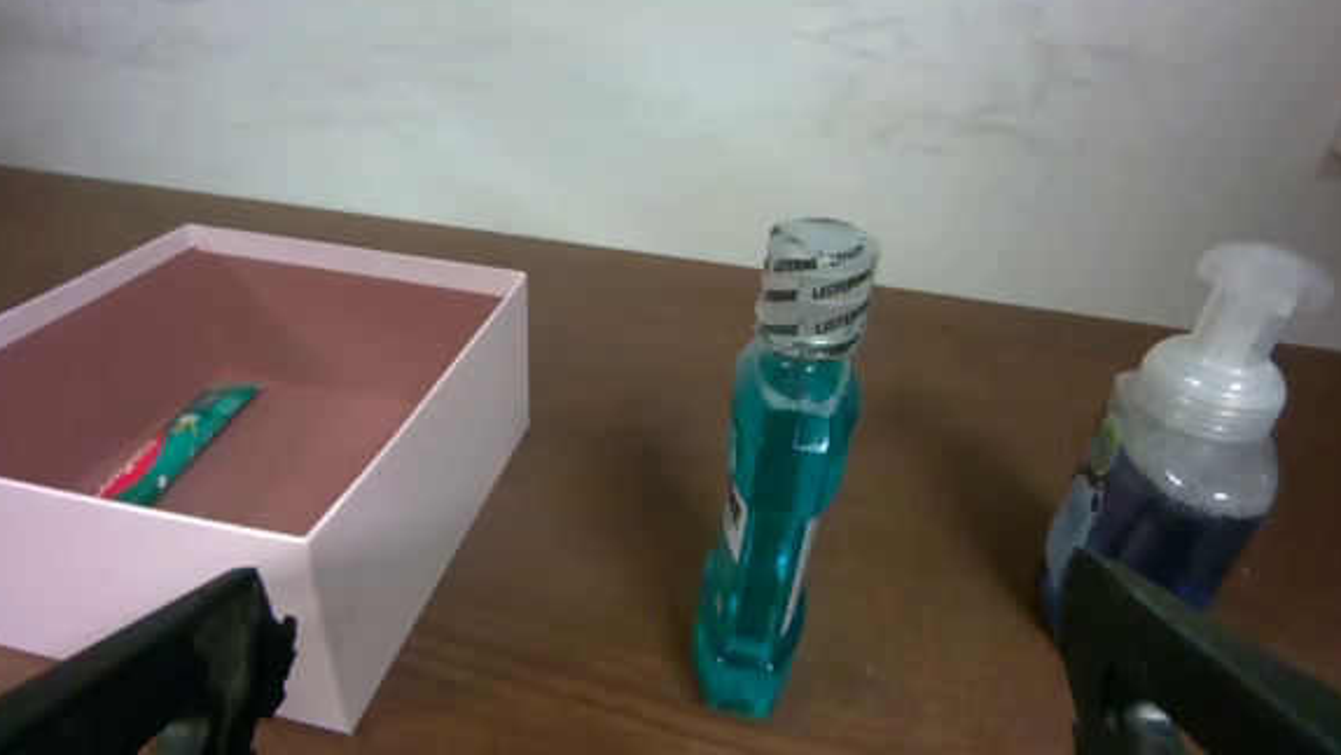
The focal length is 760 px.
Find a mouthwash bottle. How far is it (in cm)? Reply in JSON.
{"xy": [795, 403], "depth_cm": 21.2}
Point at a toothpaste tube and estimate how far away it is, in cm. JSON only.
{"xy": [136, 485], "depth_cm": 34.5}
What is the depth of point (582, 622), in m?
0.308
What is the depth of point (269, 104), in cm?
65.1
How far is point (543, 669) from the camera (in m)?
0.288
